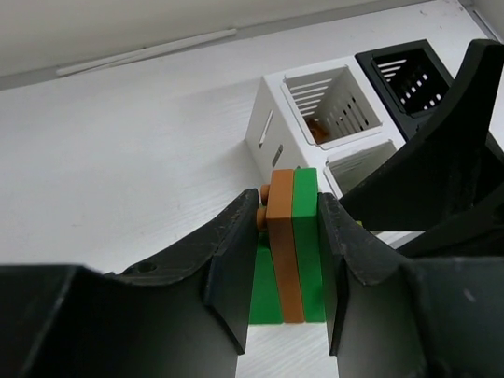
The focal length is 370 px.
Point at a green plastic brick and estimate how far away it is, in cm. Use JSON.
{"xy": [305, 231], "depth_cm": 13.3}
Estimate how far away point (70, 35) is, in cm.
42.0
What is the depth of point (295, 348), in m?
0.370
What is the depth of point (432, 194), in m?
0.190
